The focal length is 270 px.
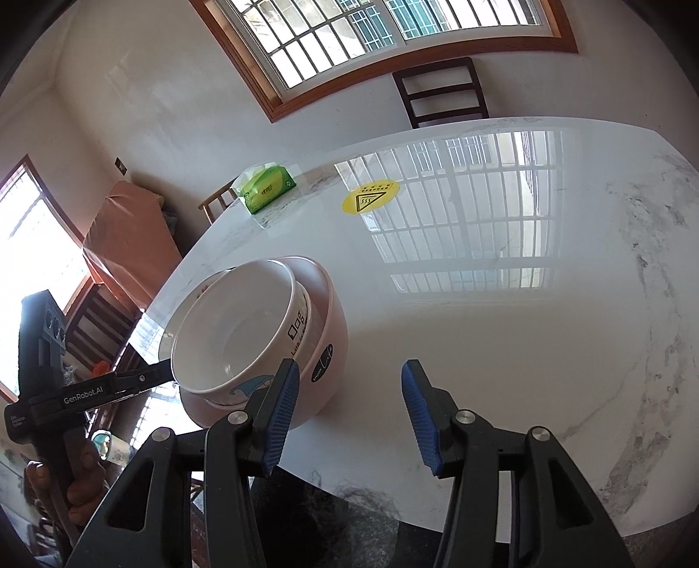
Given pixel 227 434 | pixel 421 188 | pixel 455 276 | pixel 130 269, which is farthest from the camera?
pixel 130 269

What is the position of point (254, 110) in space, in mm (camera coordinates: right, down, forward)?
(-506, -1000, 1128)

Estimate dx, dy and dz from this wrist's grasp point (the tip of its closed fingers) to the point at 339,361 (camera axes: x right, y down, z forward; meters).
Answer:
(-0.007, 0.003, 0.031)

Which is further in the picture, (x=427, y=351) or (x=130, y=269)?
(x=130, y=269)

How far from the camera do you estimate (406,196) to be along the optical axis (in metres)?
0.358

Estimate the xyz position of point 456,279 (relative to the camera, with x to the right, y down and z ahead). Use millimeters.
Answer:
(98, -16, 231)

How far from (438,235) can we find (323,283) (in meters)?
0.164

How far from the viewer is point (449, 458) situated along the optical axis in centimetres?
6.2

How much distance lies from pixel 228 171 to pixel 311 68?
2.797 feet

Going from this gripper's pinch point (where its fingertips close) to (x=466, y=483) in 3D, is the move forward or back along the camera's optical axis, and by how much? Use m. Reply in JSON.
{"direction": "back", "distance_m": 0.080}

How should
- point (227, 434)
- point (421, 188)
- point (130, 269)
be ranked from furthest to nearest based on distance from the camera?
point (130, 269), point (421, 188), point (227, 434)

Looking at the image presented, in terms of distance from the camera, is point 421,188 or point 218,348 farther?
point 421,188

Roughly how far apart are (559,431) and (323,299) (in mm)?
182

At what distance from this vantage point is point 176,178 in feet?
5.448

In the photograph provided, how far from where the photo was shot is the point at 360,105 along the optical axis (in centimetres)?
99.3

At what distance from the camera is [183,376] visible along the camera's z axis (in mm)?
154

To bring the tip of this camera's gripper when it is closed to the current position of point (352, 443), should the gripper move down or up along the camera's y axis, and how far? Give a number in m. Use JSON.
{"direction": "down", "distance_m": 0.071}

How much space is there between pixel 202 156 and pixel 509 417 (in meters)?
2.002

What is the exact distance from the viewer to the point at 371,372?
21.0 centimetres

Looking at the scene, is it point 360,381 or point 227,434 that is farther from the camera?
point 360,381

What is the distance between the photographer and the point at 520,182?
0.274 m

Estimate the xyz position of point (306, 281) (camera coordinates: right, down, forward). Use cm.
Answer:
(-3.0, -1.1, 19.2)

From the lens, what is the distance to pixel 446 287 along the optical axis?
23.0cm

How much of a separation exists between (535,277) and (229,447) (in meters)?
0.242

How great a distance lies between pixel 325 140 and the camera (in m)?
1.195

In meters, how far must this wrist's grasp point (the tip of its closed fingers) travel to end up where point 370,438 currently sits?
0.080

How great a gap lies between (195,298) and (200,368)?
0.818 feet
